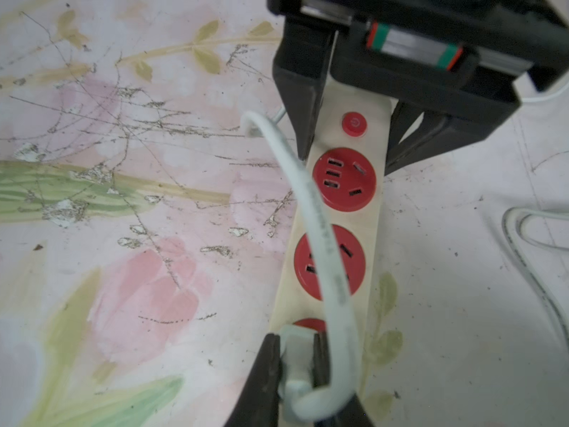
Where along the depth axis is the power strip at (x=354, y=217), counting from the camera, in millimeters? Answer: ~122 mm.
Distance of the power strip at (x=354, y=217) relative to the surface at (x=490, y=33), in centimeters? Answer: ~8.0 cm.
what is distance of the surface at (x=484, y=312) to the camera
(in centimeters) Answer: ~15.4 cm.
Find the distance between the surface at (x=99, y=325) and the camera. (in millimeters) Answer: ~152 mm.
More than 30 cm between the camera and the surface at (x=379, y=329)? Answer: No.
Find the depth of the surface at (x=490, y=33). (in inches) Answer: ~2.9 in.
